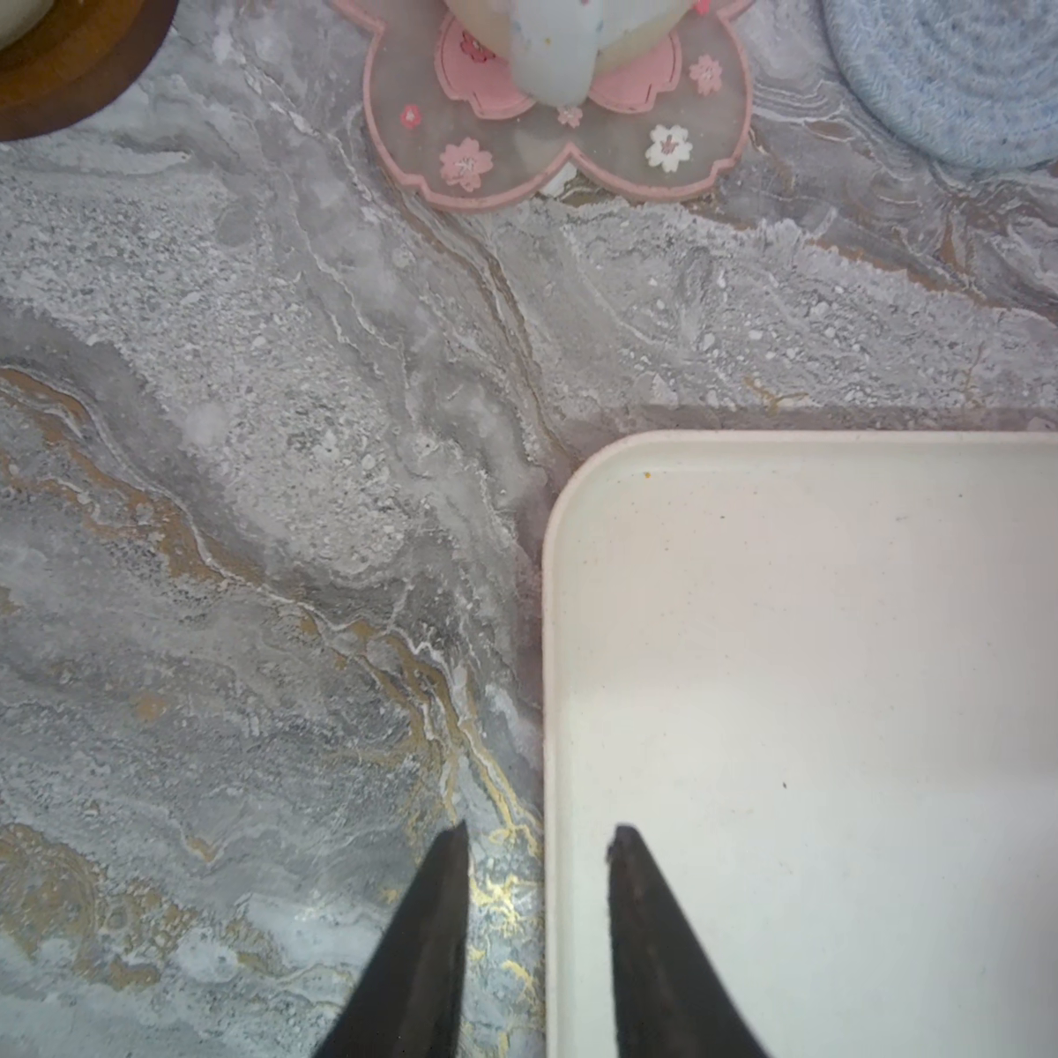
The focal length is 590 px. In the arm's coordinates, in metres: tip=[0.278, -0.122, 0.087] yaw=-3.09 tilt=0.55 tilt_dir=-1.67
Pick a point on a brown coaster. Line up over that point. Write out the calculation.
Brown coaster: at (44, 82)
Where the gripper would land: (509, 728)
Gap right in the picture ≈ -0.129 m
Gap up in the picture ≈ 0.168 m
Picture right, in the arm's axes = (cos(yaw), sin(yaw)) = (cos(-3.09), sin(-3.09)) = (-0.999, -0.052)
Picture up, in the arm's axes = (-sin(yaw), cos(yaw)) = (0.052, -0.999)
Move = gap right × picture right + gap up × picture up = -0.129 × (-0.999, -0.052) + 0.168 × (0.052, -0.999) = (0.138, -0.161) m
Goal = tip + move = (0.278, -0.122) + (0.138, -0.161) = (0.416, -0.283) m
Distance to move = √(0.138² + (-0.161)²) = 0.212 m
Lined up before the move (within 0.02 m)? 0.212 ≥ 0.02, so no
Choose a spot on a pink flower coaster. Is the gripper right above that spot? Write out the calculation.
Pink flower coaster: at (473, 145)
Where the gripper would land: (509, 728)
Gap right in the picture ≈ -0.012 m
Gap up in the picture ≈ 0.162 m
Picture right, in the arm's axes = (cos(yaw), sin(yaw)) = (cos(-3.09), sin(-3.09)) = (-0.999, -0.052)
Picture up, in the arm's axes = (-sin(yaw), cos(yaw)) = (0.052, -0.999)
Move = gap right × picture right + gap up × picture up = -0.012 × (-0.999, -0.052) + 0.162 × (0.052, -0.999) = (0.020, -0.161) m
Goal = tip + move = (0.278, -0.122) + (0.020, -0.161) = (0.298, -0.283) m
Distance to move = √(0.020² + (-0.161)²) = 0.162 m
Lined up (within 0.02 m)? 0.162 ≥ 0.02, so no
